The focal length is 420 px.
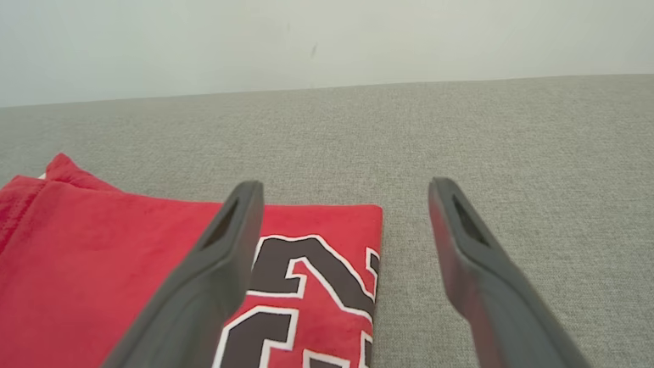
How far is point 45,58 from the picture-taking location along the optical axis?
0.69 m

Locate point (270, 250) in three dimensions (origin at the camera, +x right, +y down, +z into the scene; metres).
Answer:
(-0.028, 0.033, 0.211)

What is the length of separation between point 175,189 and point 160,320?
0.25 m

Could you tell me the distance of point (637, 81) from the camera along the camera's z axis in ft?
1.36

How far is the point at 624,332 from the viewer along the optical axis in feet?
0.58

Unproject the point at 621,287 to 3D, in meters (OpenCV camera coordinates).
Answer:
(0.147, 0.052, 0.194)

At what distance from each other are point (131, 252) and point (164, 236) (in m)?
0.02

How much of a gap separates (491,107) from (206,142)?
0.841 ft

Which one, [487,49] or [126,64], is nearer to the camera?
[487,49]

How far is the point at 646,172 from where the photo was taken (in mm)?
263

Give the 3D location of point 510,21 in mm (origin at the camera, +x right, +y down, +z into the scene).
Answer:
(251, -224, 545)

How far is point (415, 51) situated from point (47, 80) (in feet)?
1.99

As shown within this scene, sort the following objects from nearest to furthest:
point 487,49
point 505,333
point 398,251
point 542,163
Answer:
1. point 505,333
2. point 398,251
3. point 542,163
4. point 487,49

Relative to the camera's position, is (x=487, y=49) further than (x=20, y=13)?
No

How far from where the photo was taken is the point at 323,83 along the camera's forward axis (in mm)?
637

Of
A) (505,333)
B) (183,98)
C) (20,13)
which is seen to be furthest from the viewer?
(20,13)

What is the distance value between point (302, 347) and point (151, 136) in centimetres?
28.8

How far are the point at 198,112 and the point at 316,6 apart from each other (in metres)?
0.26

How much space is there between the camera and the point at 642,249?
21.1 centimetres

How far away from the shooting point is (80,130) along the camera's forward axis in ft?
1.40

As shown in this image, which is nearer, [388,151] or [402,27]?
[388,151]

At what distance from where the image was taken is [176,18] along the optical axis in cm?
62.2

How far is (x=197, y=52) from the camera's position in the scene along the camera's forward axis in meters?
0.64
